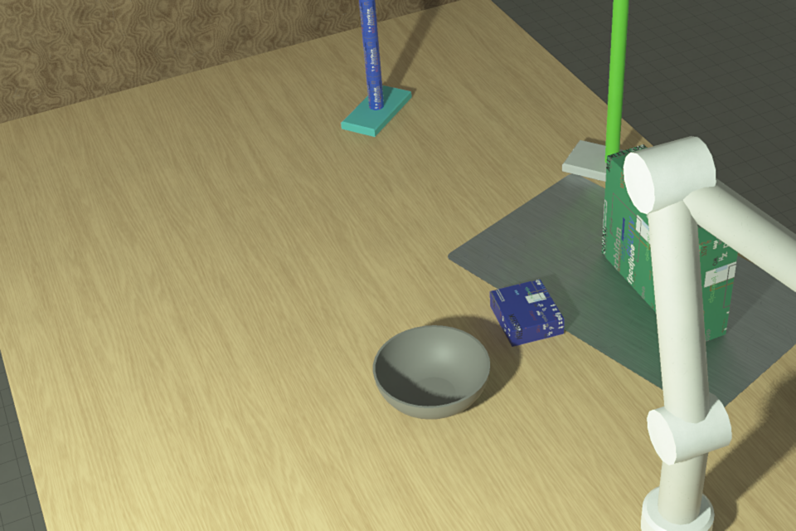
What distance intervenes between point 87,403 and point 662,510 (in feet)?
2.308

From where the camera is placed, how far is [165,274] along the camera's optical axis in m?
1.670

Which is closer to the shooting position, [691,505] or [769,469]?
[691,505]

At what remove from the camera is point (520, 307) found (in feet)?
5.012

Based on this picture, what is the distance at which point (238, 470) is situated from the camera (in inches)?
54.56

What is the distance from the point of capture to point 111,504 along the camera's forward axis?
4.459ft

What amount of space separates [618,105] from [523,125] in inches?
8.64

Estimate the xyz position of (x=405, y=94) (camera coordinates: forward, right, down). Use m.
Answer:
(1.963, 0.013, -0.279)

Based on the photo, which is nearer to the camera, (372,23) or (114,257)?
(114,257)

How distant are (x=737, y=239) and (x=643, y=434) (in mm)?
378

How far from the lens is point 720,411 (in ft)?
3.817

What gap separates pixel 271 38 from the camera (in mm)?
2117

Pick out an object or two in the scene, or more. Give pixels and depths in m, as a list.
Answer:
- box (526, 313): 1.518 m

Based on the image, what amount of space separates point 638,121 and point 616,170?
203.1cm

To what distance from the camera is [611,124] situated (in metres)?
1.730

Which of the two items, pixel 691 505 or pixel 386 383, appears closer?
pixel 691 505

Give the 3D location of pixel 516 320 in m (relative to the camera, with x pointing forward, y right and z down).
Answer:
(1.509, 0.148, 0.069)

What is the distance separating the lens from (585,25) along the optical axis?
3.945 meters
